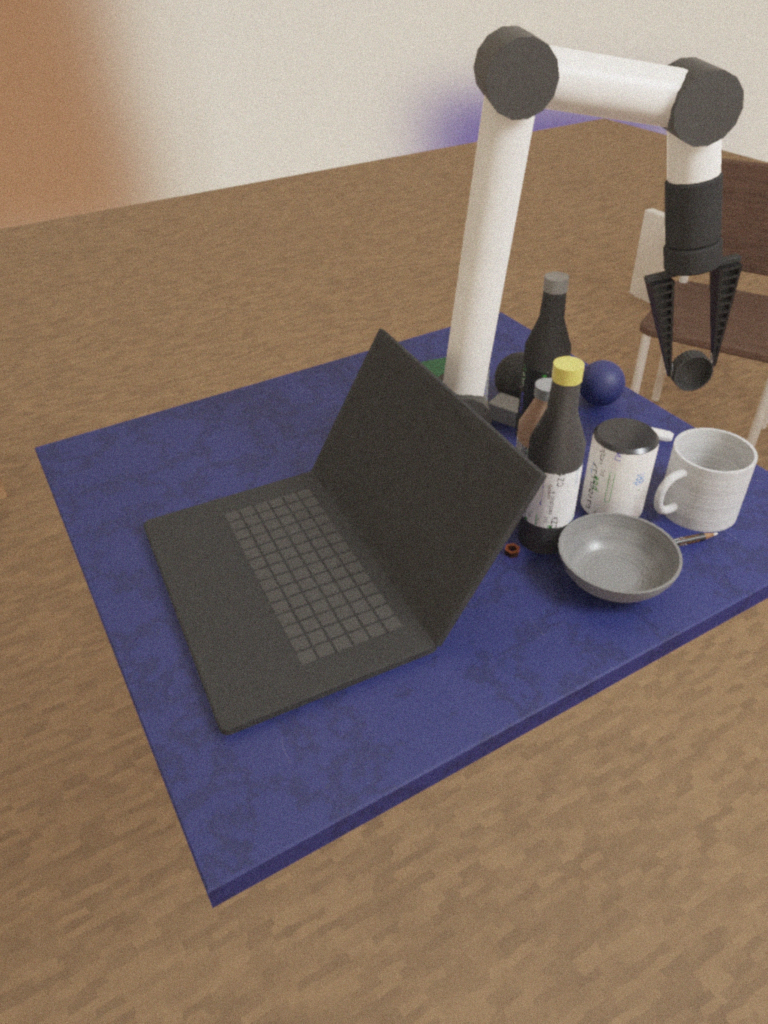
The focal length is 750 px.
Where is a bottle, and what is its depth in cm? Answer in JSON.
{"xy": [556, 459], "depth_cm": 79.1}
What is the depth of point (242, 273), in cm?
389.0
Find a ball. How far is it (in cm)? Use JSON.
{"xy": [602, 383], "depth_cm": 107.7}
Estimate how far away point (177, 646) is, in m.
0.78
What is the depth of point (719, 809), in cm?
158.2
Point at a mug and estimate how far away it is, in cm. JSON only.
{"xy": [704, 488], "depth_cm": 86.4}
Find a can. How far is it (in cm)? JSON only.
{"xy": [619, 467], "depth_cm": 85.8}
